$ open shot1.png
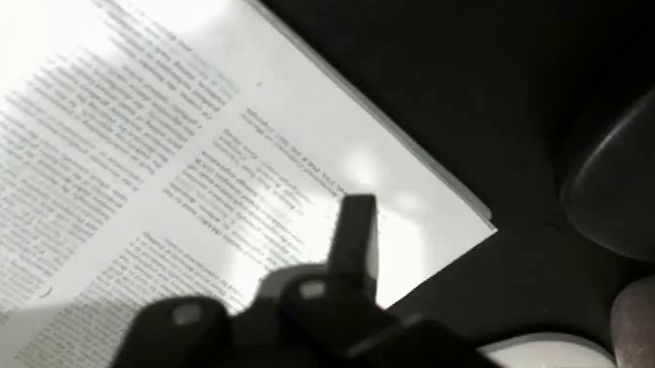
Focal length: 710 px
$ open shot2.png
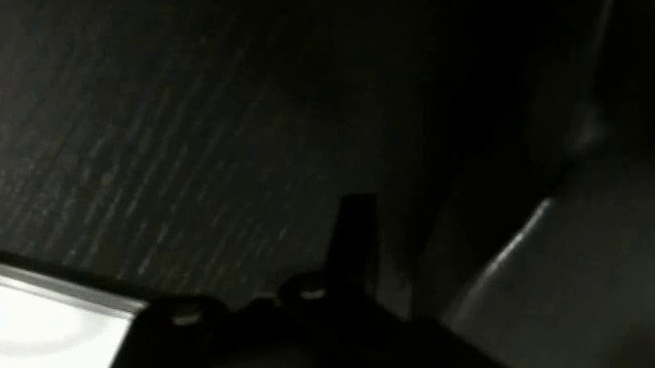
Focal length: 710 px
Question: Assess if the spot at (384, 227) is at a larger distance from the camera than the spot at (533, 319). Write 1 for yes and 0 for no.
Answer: 1

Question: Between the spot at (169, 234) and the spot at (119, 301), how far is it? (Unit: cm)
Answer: 2.5

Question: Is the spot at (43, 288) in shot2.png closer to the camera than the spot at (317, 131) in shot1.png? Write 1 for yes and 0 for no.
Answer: 1

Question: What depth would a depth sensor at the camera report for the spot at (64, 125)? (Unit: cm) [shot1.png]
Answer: 29.2

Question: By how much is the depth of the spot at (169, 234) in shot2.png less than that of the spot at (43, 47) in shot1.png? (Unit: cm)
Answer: 8.3

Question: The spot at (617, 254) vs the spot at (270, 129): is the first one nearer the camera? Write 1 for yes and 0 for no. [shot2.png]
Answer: 1

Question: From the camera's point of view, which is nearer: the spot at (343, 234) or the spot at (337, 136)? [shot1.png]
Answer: spot at (343, 234)

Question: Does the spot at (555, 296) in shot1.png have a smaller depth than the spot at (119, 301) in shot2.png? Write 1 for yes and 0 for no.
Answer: 0

